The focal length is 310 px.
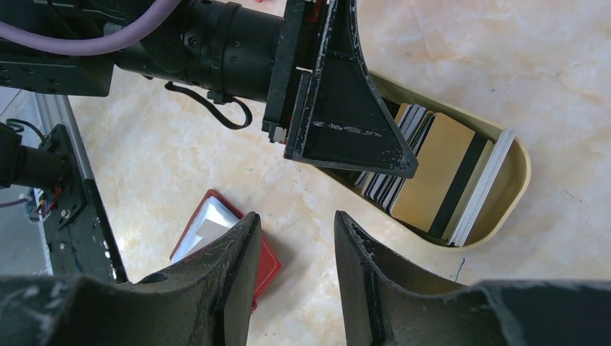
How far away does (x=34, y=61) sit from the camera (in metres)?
0.174

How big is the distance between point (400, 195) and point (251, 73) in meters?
0.150

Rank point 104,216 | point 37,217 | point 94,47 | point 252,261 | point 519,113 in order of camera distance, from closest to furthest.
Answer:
1. point 252,261
2. point 94,47
3. point 519,113
4. point 104,216
5. point 37,217

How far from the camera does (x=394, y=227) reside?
0.280 meters

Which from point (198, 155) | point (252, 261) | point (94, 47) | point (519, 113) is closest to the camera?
point (252, 261)

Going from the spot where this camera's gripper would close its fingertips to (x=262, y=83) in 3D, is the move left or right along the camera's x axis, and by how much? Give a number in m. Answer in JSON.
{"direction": "left", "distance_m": 0.022}

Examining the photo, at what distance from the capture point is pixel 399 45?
1.041 ft

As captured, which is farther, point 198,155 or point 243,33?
point 198,155

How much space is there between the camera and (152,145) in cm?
45.0

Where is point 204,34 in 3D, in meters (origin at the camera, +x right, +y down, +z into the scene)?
(-0.057, -0.080, 0.176)

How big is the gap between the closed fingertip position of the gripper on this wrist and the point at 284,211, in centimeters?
18.5

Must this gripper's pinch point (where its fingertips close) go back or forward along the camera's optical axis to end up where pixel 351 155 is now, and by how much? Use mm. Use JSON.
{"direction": "forward", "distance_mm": 37}

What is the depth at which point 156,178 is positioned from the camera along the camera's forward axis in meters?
0.430

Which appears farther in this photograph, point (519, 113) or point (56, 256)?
point (56, 256)

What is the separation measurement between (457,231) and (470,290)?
0.198m

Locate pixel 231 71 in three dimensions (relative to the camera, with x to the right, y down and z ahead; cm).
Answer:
(-4.4, -6.2, 18.6)

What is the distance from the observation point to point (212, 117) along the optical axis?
40.9 centimetres

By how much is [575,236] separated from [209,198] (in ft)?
1.113

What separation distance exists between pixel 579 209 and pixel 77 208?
0.610 m

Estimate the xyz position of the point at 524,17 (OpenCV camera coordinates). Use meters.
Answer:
(0.193, -0.139, 0.272)

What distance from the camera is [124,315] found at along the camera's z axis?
40 millimetres

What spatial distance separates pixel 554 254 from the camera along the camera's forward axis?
0.742 ft

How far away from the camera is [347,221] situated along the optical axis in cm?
12.5

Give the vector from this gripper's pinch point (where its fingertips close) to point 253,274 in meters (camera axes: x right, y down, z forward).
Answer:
(-0.017, 0.019, -0.025)

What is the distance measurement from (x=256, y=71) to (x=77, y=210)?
452 mm

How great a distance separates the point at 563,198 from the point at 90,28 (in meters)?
0.338

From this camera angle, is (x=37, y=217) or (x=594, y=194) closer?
(x=594, y=194)
